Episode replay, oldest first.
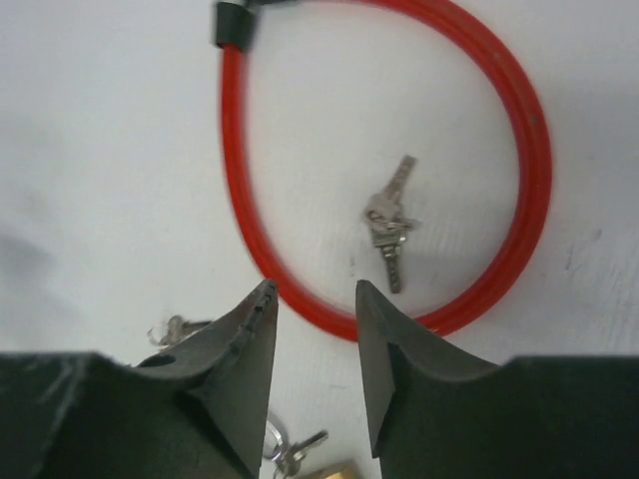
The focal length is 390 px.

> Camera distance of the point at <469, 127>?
approximately 179 millimeters
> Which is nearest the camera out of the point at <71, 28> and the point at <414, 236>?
the point at <414, 236>
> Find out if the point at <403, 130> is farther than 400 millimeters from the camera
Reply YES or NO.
NO
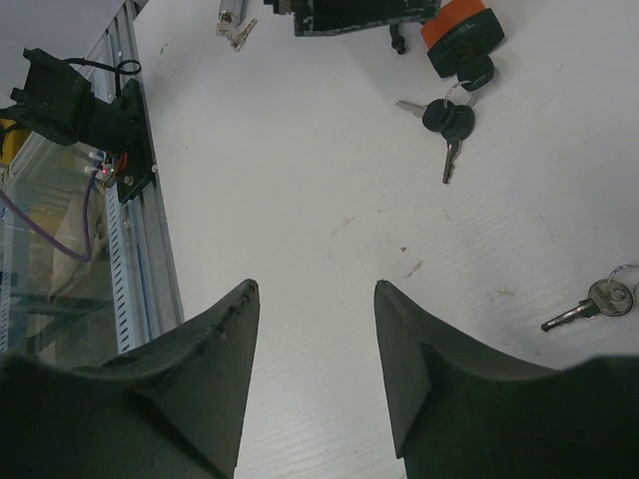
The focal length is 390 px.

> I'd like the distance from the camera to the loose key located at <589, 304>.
approximately 198 millimeters
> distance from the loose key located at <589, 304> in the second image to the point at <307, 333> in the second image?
approximately 184 millimeters
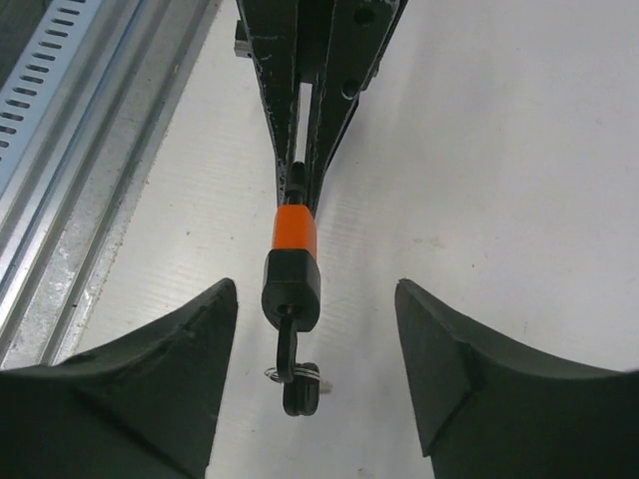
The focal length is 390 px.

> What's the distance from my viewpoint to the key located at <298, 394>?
approximately 145 millimeters
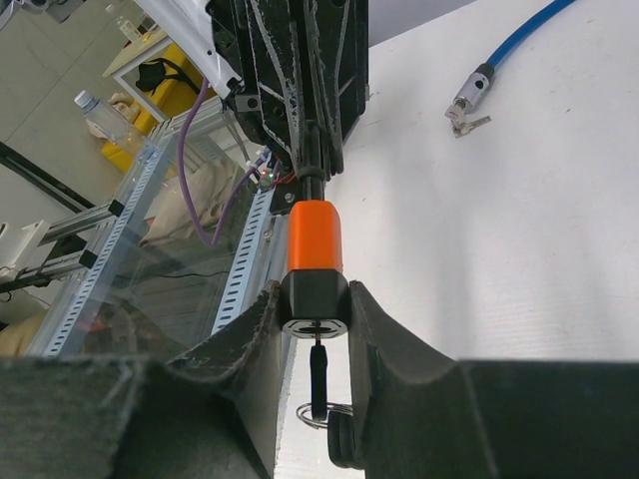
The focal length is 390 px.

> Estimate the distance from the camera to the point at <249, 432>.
approximately 64 millimeters
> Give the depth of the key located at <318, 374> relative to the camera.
approximately 126 millimeters
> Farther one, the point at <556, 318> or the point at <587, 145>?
the point at <587, 145>
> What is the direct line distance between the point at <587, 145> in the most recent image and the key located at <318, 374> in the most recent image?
approximately 348 millimeters
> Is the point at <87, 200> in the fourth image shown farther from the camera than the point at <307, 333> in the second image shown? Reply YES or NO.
YES
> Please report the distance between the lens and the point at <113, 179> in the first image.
approximately 315 millimeters
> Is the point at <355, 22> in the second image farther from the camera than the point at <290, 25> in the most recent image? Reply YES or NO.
YES
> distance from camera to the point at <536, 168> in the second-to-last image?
approximately 278 millimeters
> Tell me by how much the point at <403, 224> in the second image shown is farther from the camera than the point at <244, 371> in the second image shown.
approximately 153 millimeters
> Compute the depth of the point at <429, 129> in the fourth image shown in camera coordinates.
approximately 459 millimeters
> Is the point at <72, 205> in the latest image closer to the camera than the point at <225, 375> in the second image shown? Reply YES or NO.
NO
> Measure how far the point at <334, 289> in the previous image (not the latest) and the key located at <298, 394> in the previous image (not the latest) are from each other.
approximately 109 millimeters
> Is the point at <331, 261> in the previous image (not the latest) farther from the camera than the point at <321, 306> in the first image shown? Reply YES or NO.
YES
